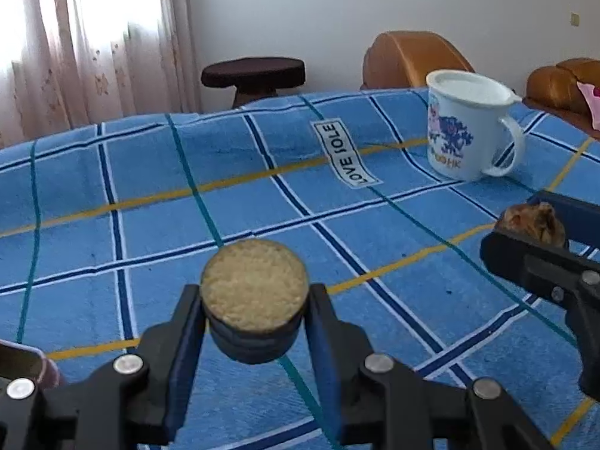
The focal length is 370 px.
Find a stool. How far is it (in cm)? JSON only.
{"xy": [256, 76], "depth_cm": 190.7}
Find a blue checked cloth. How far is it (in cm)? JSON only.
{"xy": [67, 243], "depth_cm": 28.2}
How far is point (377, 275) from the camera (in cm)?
22.8
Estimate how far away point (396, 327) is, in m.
0.189
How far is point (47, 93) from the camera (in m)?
1.151
